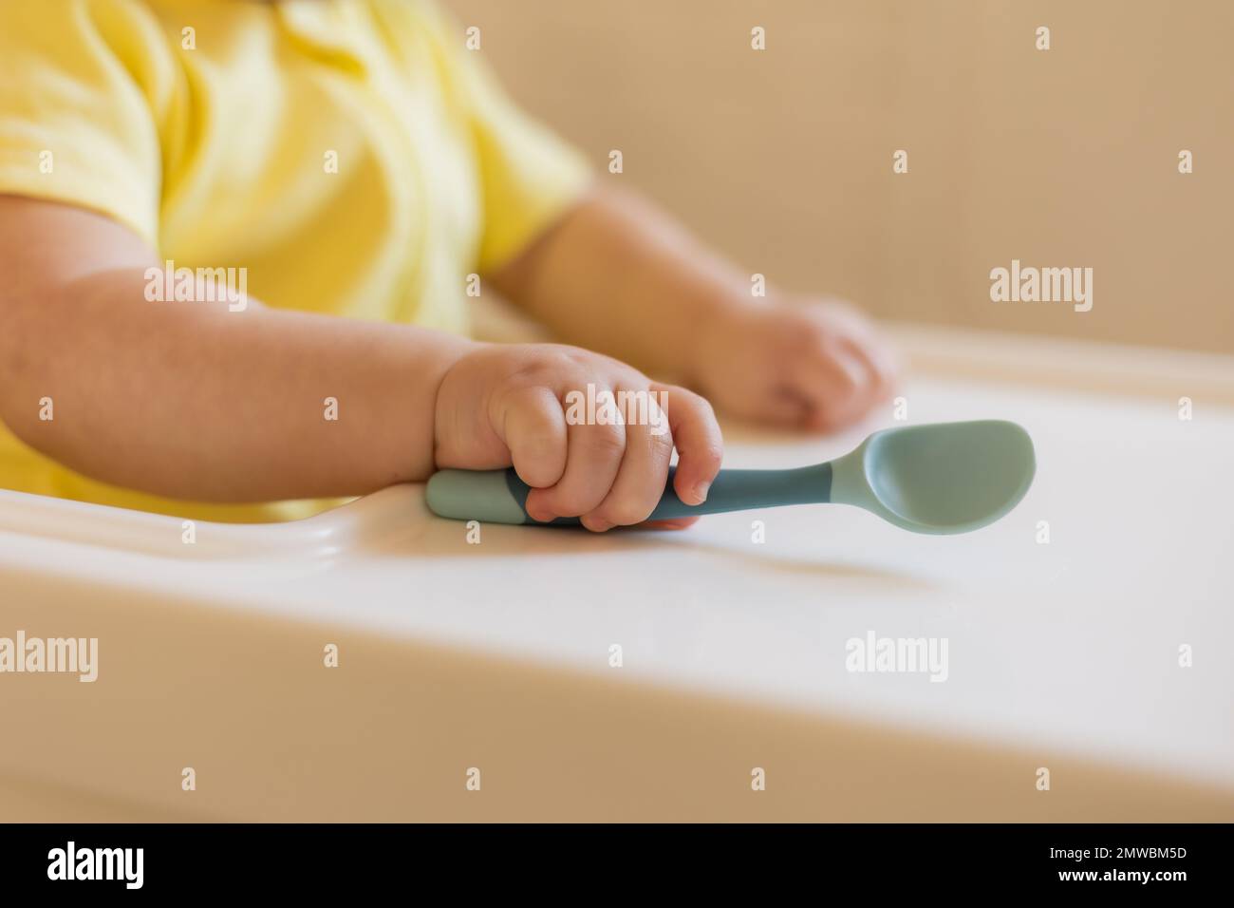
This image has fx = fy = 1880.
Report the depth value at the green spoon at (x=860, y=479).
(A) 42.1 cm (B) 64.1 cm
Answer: (A)
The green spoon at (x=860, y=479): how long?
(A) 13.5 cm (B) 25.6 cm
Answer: (A)
